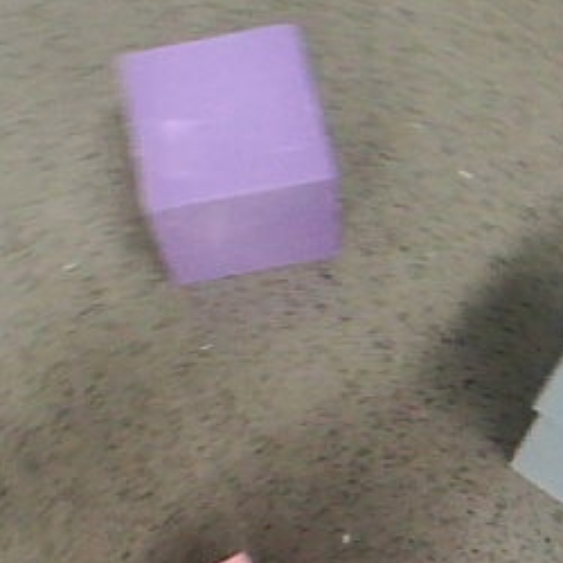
width across the light purple cube at (x=235, y=158) (millimetres): 60
